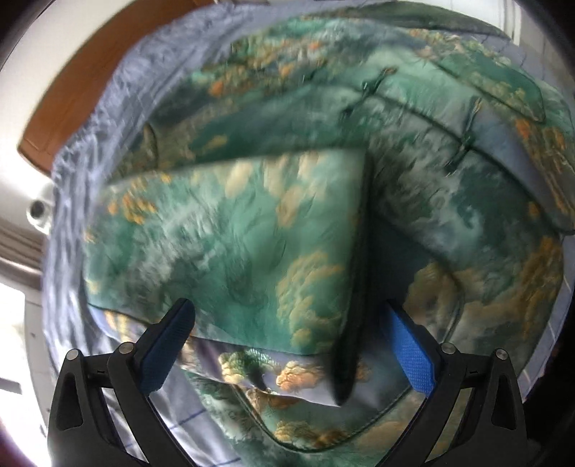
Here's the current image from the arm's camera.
the spot at x=225, y=294 vs the spot at x=363, y=141 nearer camera: The spot at x=225, y=294
the spot at x=207, y=154 → the spot at x=304, y=242 length: 163 mm
range the spot at x=417, y=396 to the spot at x=363, y=141: 160 mm
